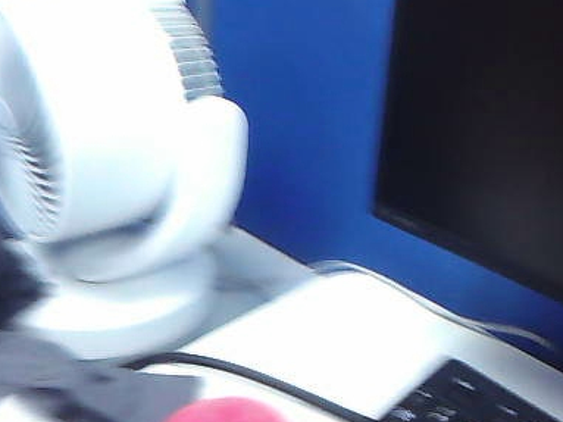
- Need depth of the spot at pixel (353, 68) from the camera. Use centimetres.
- 60.8 cm
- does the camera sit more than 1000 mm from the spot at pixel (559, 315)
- no
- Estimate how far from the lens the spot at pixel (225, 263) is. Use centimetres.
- 72.9 cm
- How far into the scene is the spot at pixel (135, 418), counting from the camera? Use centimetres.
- 42.9 cm
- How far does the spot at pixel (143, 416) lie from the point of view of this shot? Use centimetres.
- 43.3 cm
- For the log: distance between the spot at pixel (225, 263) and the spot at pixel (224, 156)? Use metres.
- 0.228 m
